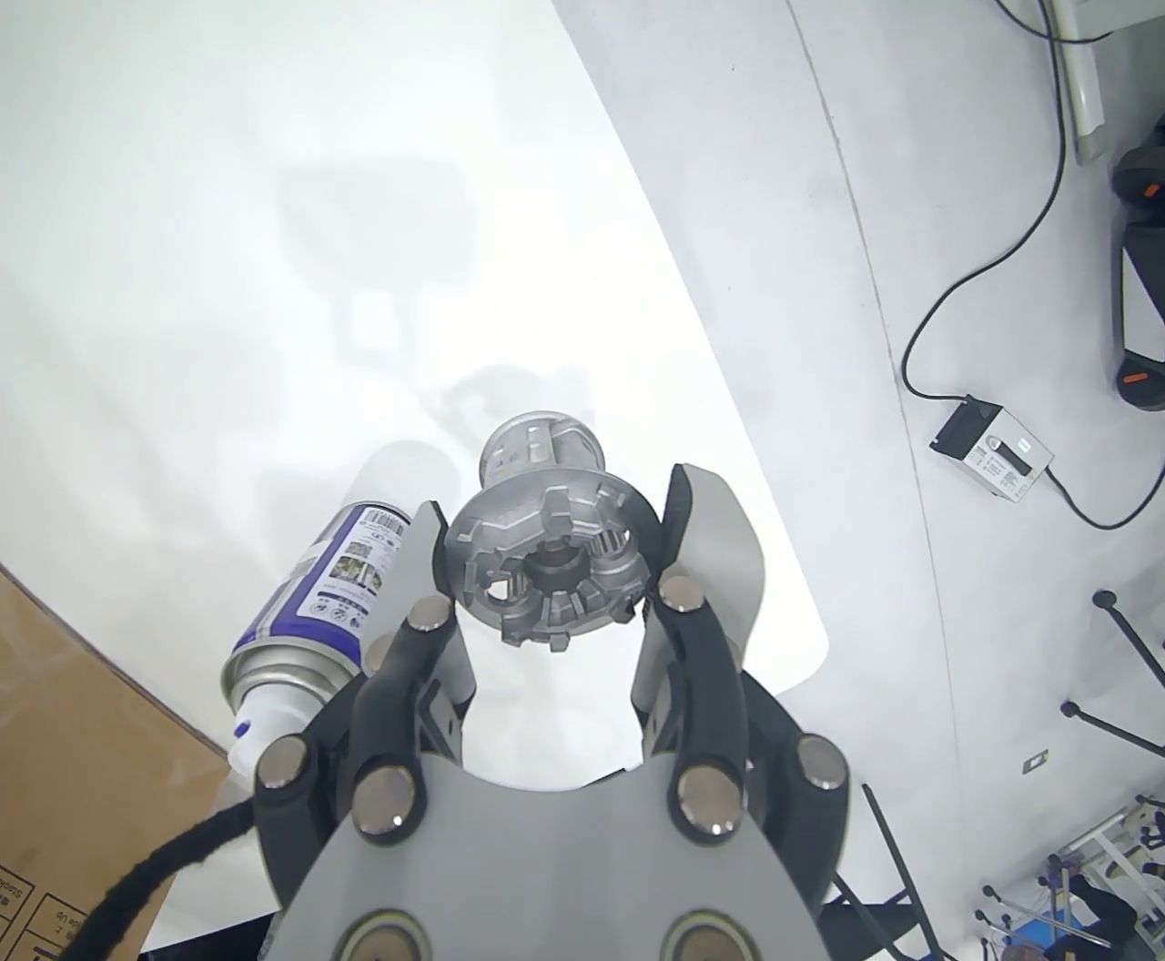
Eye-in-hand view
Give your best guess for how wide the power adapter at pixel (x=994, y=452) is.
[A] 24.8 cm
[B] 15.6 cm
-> B
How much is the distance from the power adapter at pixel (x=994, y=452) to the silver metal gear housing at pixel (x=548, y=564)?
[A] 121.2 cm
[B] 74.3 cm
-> A
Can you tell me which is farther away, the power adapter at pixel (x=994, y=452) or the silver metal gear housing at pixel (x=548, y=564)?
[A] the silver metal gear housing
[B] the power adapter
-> B
